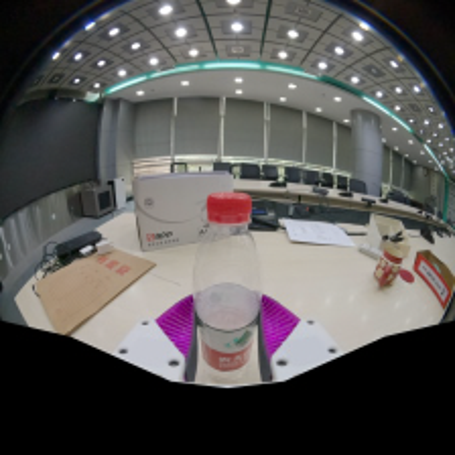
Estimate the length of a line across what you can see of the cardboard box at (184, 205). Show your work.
Actual size ≈ 21.4 cm
Opposite edges: (181, 173), (189, 242)
Apparent size = sqrt((189 - 181)^2 + (242 - 173)^2) = 69 px
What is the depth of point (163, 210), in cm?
48.8
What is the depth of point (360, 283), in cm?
35.9
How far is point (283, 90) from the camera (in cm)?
317.2
